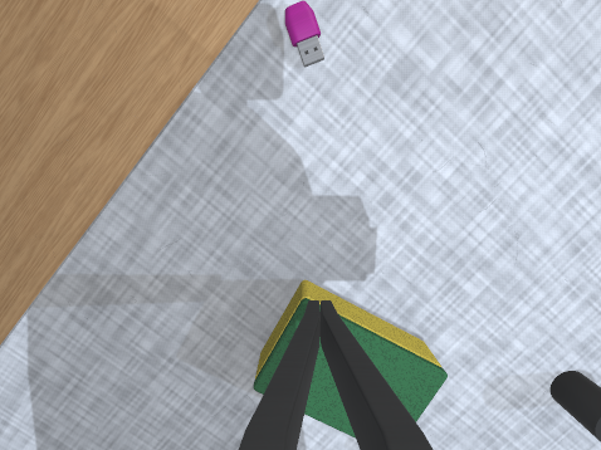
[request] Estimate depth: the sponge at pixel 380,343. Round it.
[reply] 0.18 m
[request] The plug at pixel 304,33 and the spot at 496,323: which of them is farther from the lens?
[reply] The spot at 496,323
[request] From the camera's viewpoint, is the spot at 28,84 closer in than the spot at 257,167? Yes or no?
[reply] No
